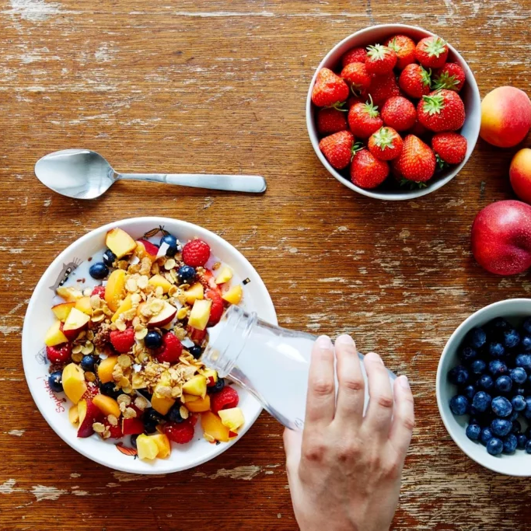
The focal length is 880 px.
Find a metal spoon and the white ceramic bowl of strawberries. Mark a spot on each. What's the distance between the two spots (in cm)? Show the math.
Metal spoon: pixel (103, 175), depth ≈ 73.8 cm
White ceramic bowl of strawberries: pixel (392, 124), depth ≈ 69.6 cm
Gap in the image plane ≈ 23.4 cm
Depth gap = 73.8 − 69.6 = 4.2 cm
Distance = √(gap in the image plane² + depth gap²) = √(23.4² + 4.2²) = 23.8 cm
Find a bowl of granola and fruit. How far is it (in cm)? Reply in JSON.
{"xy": [140, 344], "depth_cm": 68.7}
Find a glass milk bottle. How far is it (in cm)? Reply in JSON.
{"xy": [264, 363], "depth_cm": 63.2}
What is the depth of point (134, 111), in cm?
74.8
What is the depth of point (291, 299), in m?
0.747
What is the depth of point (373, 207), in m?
0.750
